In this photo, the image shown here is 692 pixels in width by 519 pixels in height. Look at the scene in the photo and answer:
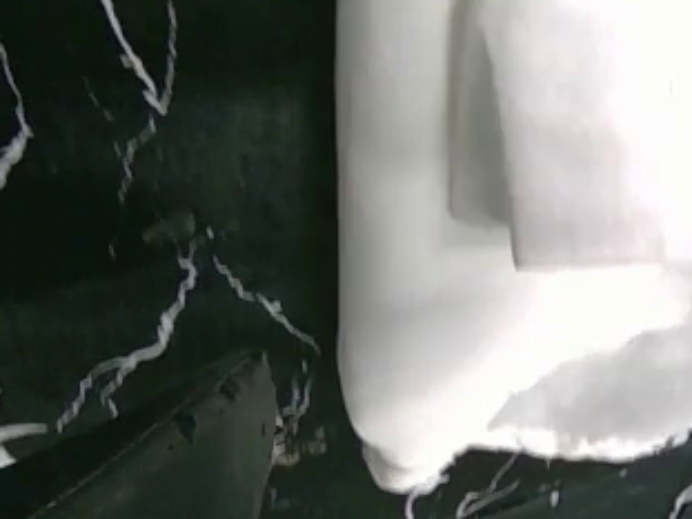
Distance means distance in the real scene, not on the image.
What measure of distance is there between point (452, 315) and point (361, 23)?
0.06 m

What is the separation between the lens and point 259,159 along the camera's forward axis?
0.533ft

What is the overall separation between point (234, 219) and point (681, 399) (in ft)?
0.41

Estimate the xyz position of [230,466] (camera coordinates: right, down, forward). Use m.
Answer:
(-0.015, 0.029, 0.139)

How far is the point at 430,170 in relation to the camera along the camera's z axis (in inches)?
6.14

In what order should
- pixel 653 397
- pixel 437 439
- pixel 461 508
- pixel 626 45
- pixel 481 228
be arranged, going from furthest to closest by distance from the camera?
pixel 461 508 → pixel 653 397 → pixel 437 439 → pixel 481 228 → pixel 626 45

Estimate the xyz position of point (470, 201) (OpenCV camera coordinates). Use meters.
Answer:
(0.021, -0.010, 0.159)

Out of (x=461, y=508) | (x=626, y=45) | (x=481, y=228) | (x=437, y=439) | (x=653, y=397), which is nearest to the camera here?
(x=626, y=45)

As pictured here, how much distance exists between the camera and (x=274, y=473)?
223 mm

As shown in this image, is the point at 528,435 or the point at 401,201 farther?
the point at 528,435

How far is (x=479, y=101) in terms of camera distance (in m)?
0.15

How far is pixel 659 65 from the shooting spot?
145 mm

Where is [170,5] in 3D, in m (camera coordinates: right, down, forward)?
(-0.023, -0.035, 0.140)

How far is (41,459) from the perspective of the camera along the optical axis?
0.11 metres

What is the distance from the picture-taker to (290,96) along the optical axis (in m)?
0.16

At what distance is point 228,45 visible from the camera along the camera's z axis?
0.15 metres

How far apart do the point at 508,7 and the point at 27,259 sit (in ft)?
0.27

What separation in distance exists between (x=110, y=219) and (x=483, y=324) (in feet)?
0.23

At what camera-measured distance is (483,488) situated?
26.6 cm

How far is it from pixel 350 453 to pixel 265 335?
2.00 inches
